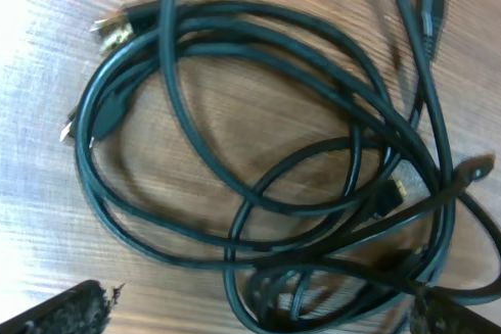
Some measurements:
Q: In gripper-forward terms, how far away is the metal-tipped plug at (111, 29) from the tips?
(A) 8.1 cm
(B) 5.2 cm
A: A
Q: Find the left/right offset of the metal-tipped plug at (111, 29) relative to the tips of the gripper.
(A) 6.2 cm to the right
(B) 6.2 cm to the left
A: B
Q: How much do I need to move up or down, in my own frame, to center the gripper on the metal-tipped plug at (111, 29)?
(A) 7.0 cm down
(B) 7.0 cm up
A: B
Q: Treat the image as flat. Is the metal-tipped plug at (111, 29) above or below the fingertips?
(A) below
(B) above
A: B
